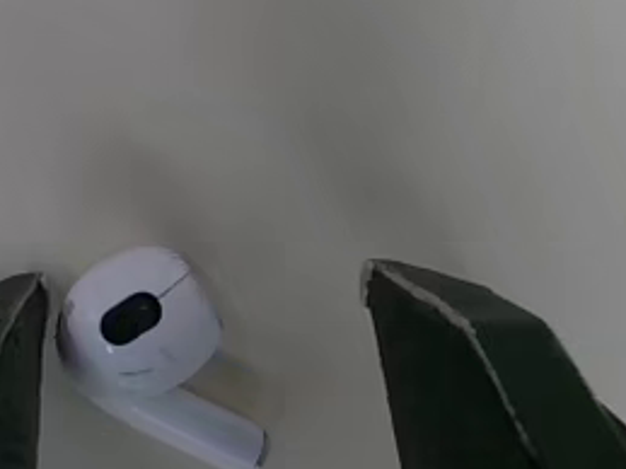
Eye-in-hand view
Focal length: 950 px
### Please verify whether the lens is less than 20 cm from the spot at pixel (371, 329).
yes

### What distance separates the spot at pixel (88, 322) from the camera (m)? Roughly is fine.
0.09 m

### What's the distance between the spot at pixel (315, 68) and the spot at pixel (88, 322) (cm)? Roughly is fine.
4 cm

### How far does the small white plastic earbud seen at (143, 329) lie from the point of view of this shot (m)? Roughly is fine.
0.09 m

